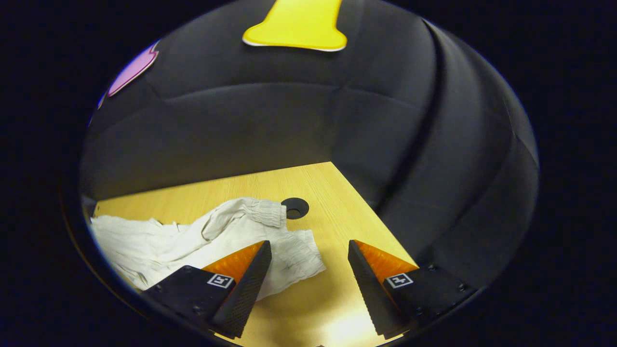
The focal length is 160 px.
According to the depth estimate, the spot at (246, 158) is 30.9 centimetres from the camera.
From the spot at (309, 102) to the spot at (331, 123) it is 7.5 centimetres.
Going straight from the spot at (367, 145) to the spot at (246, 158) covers 29.1 centimetres.
